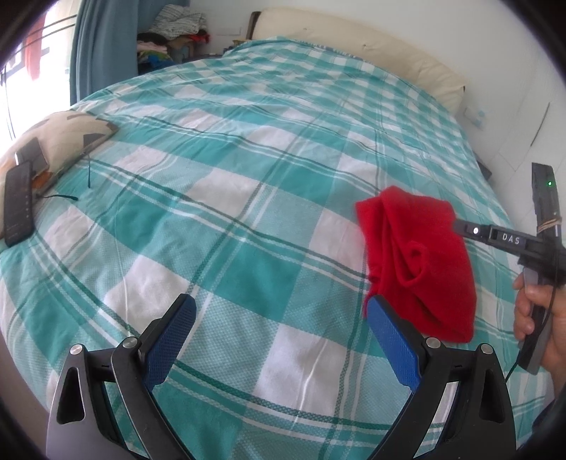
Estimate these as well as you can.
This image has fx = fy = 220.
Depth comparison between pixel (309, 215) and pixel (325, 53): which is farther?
pixel (325, 53)
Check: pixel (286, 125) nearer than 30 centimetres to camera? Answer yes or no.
no
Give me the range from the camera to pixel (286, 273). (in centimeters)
22.5 centimetres
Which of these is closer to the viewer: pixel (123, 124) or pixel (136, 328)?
pixel (136, 328)
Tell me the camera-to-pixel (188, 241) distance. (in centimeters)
22.5 centimetres
